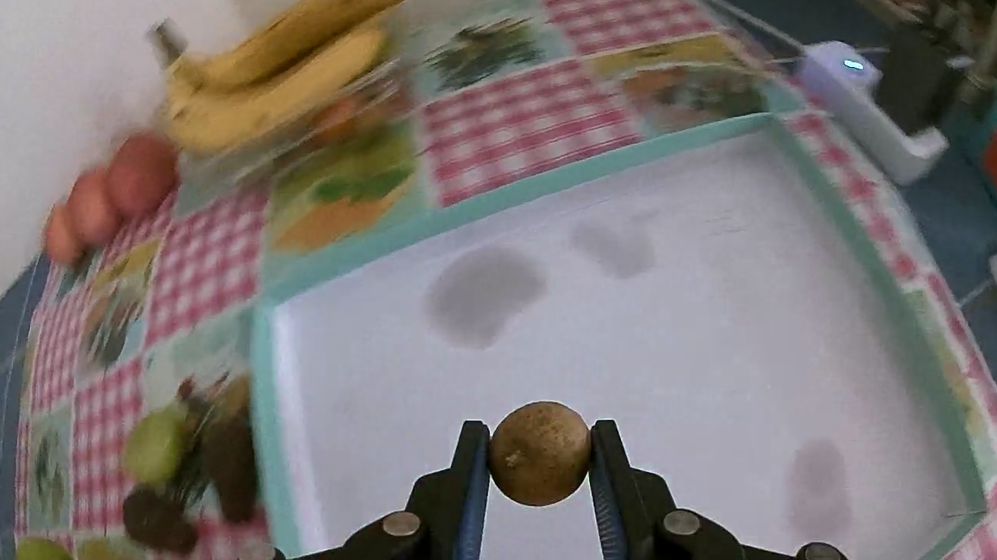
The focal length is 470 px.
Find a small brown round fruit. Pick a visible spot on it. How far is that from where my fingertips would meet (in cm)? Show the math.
Where the fingertips would meet: at (537, 444), depth ≈ 12.9 cm
Small brown round fruit: at (542, 443), depth ≈ 10.3 cm
Forward = object depth - fingertip depth = 10.3 - 12.9 = -2.6 cm
Right of the fingertips ≈ 0.1 cm
Down from the fingertips ≈ -0.8 cm
Straight-line distance = sqrt(forward^2 + right^2 + down^2) = sqrt((-2.6)^2 + 0.1^2 + (-0.8)^2) = 2.7 cm
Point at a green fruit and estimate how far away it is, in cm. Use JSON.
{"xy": [156, 439], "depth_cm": 19.8}
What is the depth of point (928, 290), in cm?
19.4
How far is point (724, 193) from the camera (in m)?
0.231
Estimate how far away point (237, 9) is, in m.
0.296
